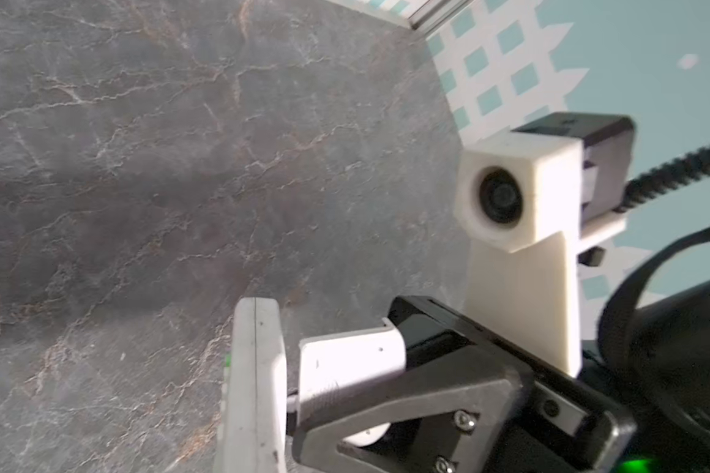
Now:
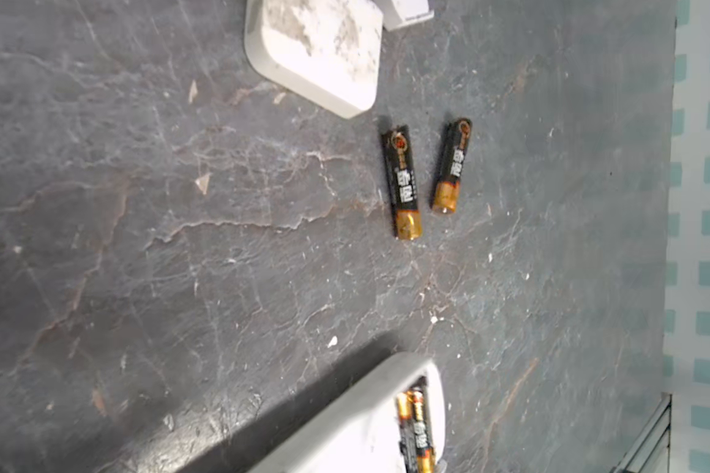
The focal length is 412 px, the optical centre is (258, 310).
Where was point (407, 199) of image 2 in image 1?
out of view
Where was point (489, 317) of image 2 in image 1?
out of view
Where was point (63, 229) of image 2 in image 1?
out of view
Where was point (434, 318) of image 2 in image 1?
out of view
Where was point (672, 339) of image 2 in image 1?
hidden
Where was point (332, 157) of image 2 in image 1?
out of view
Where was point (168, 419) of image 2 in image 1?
out of view
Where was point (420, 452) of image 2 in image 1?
out of view
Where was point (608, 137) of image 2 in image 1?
hidden
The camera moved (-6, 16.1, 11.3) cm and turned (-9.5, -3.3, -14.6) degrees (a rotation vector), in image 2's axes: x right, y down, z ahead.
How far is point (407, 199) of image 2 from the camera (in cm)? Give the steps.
Same point in image 1: out of view, so can't triangulate
Depth ~ 17.1 cm
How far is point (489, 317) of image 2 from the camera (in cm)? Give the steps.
Same point in image 1: out of view, so can't triangulate
Depth ~ 24.0 cm
